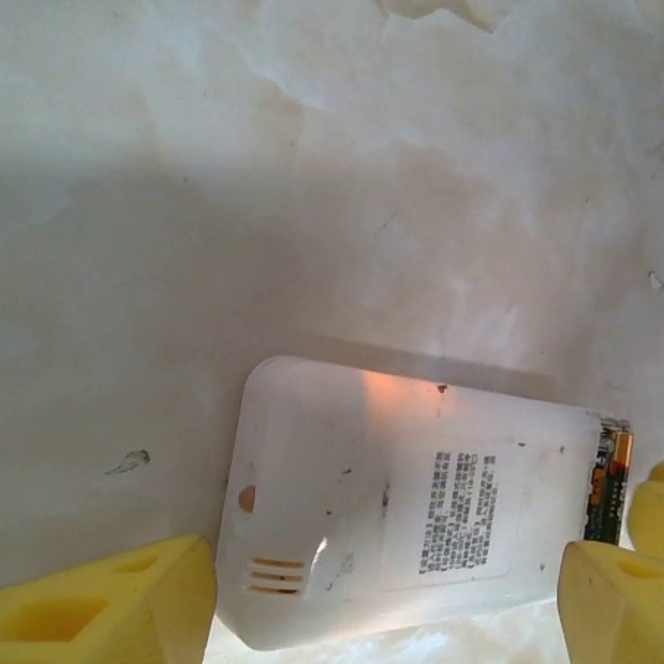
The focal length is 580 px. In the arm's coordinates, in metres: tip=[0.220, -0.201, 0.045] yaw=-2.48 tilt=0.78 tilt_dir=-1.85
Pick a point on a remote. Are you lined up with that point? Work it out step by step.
Remote: pixel (393, 513)
Where the gripper would land if it went straight down: (335, 541)
Gap right in the image ≈ 0.014 m
Gap up in the image ≈ 0.003 m
Image right, in the arm's axes = (cos(yaw), sin(yaw)) = (cos(-2.48), sin(-2.48)) = (-0.789, -0.614)
Image up, in the arm's axes = (-sin(yaw), cos(yaw)) = (0.614, -0.789)
Move = gap right · image right + gap up · image up = 0.014 · (-0.789, -0.614) + 0.003 · (0.614, -0.789) = (-0.009, -0.011) m
New position = tip + move = (0.220, -0.201) + (-0.009, -0.011) = (0.211, -0.212) m
Distance to move = √((-0.009)² + (-0.011)²) = 0.014 m
Lined up (within 0.02 m)? 0.014 < 0.02, so yes
